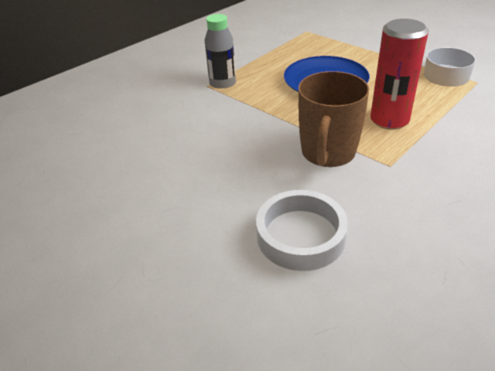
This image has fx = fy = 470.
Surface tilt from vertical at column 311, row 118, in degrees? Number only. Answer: 1
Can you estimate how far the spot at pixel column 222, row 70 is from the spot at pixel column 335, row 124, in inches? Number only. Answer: 10
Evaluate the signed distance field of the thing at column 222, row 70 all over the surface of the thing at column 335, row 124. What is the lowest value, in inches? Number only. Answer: 7
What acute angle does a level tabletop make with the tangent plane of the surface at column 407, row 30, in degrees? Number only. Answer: 2
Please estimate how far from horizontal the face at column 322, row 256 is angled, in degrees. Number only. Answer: 89
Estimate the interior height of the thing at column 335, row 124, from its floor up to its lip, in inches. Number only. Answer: 3
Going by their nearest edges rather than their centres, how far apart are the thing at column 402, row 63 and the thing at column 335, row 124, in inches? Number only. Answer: 2
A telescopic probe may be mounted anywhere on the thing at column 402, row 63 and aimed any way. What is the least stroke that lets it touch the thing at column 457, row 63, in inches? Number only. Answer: 4
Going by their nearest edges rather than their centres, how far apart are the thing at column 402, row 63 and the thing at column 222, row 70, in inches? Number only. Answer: 9
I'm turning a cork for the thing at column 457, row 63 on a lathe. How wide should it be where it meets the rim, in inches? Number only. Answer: 3
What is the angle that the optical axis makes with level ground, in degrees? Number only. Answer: 41
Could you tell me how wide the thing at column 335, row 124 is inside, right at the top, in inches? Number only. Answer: 3
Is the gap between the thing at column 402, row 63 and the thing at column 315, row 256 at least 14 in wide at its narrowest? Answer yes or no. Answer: No
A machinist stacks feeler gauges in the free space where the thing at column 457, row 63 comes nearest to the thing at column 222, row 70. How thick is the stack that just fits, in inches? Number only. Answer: 12
